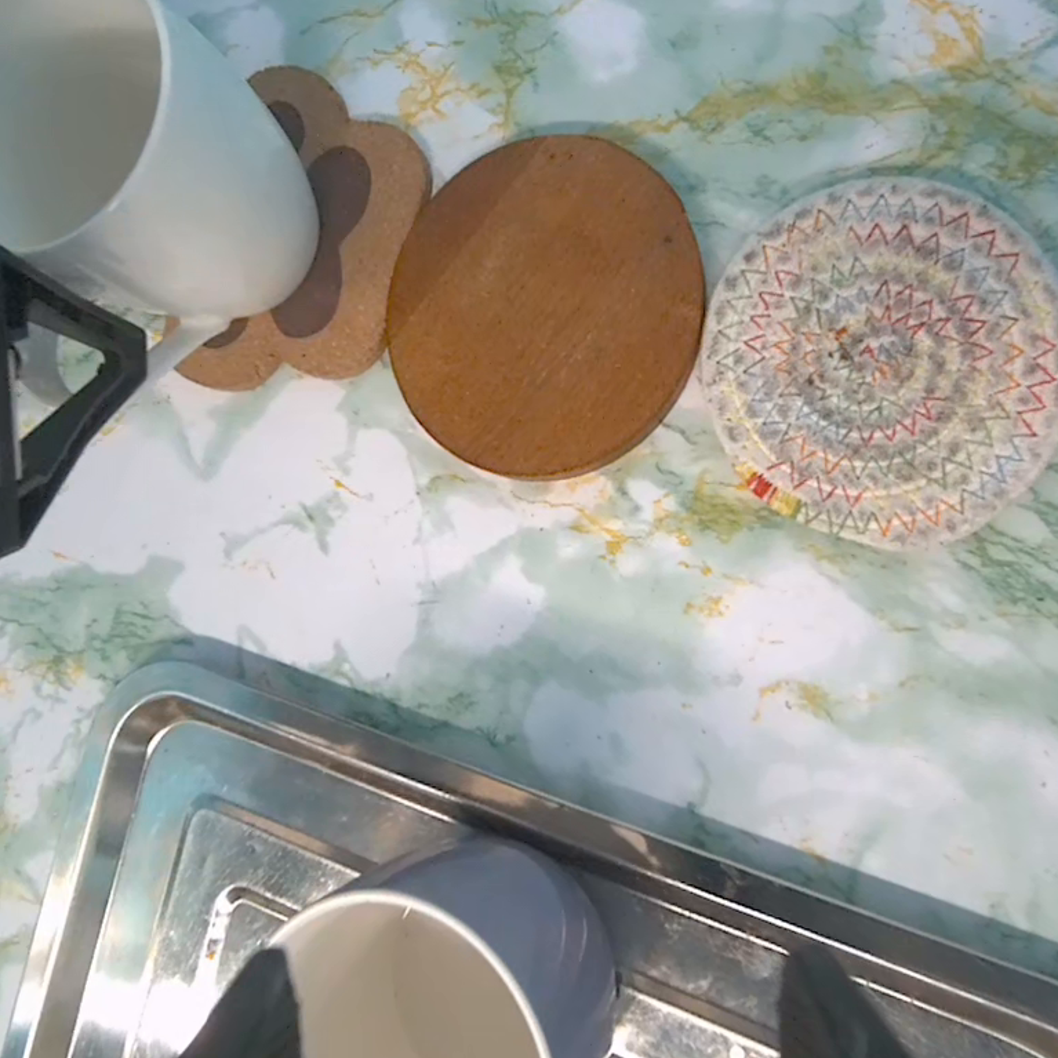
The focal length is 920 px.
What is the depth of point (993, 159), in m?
0.285
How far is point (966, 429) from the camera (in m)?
0.270
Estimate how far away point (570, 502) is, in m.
0.307
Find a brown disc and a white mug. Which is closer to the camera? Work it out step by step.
Brown disc: at (548, 293), depth ~ 30.8 cm
White mug: at (124, 206), depth ~ 23.9 cm
Comparison: 23.9 < 30.8
Closer to the camera: white mug
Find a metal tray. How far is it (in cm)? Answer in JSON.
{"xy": [254, 797], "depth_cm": 32.1}
